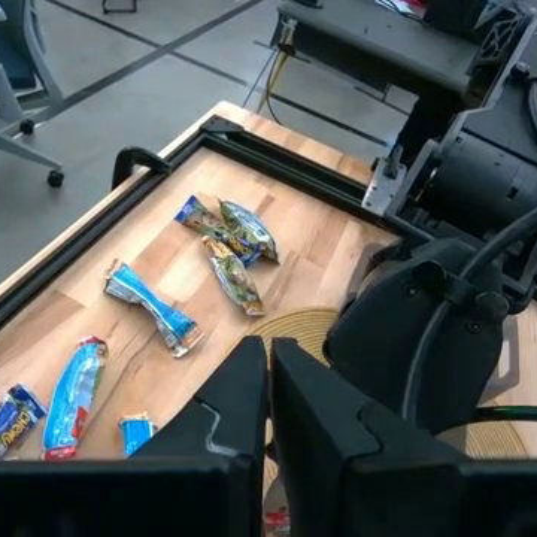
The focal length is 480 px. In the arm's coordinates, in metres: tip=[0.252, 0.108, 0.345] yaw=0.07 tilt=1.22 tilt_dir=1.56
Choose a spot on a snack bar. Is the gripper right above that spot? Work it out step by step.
Snack bar: pixel (148, 303)
Spot straight below the gripper: below the image
Error right in the image ≈ -0.032 m
Error up in the image ≈ 0.303 m
Image right, in the arm's axes = (cos(yaw), sin(yaw)) = (cos(0.07), sin(0.07)) = (0.998, 0.070)
Image up, in the arm's axes = (-sin(yaw), cos(yaw)) = (-0.070, 0.998)
Move = error right × image right + error up × image up = -0.032 × (0.998, 0.070) + 0.303 × (-0.070, 0.998) = (-0.053, 0.300) m
New position = tip + move = (0.252, 0.108) + (-0.053, 0.300) = (0.199, 0.408) m
Length of the move = √((-0.053)² + 0.300²) = 0.305 m
Lined up (within 0.02 m)? 0.305 ≥ 0.02, so no
